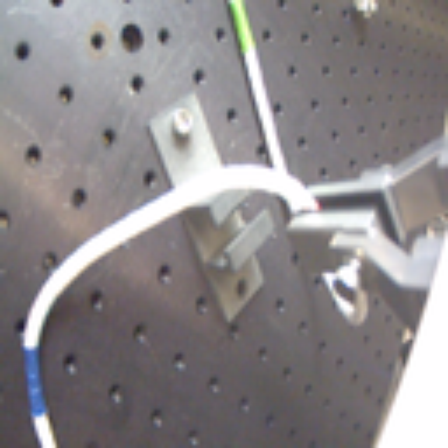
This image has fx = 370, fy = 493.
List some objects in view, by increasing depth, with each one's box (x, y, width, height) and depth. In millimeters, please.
- silver bolt: [172, 108, 20, 32]; 172 mm
- metal bracket: [150, 94, 123, 228]; 184 mm

